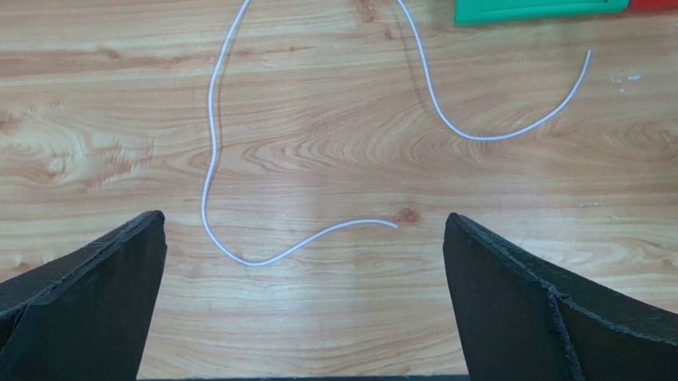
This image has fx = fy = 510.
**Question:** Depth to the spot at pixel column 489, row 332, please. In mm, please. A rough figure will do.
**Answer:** 116

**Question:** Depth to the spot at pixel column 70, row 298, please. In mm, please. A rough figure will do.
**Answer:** 87

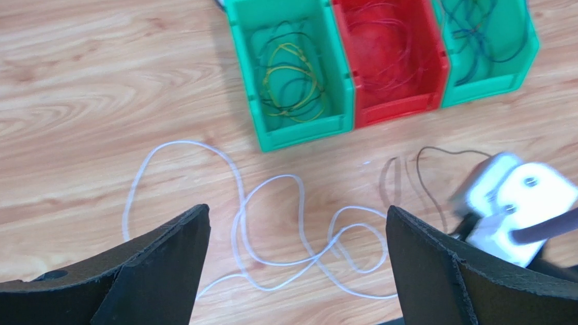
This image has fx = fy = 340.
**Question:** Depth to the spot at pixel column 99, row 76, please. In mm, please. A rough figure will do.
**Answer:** 451

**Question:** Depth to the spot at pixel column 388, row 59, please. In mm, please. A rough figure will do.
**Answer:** 472

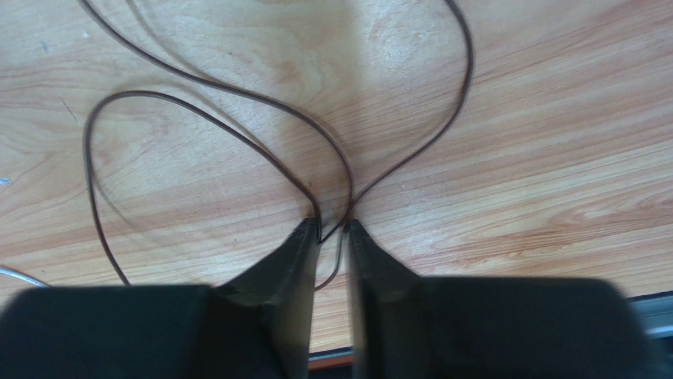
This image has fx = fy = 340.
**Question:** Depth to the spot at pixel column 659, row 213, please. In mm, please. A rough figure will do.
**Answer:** 155

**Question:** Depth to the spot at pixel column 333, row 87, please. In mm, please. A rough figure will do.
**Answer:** 116

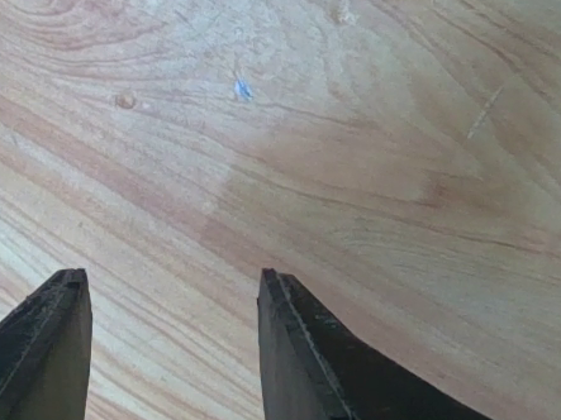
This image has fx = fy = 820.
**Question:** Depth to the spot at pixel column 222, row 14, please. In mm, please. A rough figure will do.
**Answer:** 163

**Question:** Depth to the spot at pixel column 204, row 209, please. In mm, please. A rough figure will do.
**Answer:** 179

